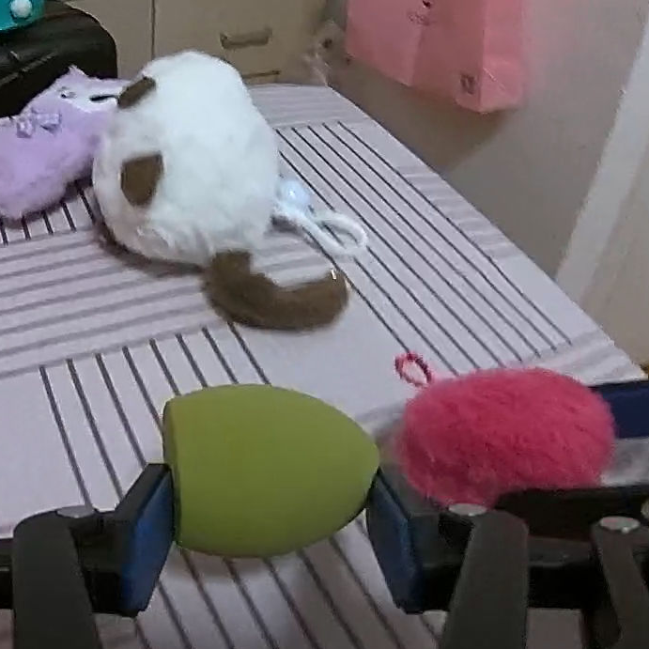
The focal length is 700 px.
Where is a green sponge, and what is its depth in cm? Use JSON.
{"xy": [270, 468], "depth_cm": 14.1}
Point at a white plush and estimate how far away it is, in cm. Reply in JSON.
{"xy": [218, 188], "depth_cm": 24.6}
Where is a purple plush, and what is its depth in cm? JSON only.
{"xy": [24, 162], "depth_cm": 27.7}
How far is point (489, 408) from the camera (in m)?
0.178
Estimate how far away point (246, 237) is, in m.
0.261
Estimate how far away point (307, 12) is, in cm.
119.4
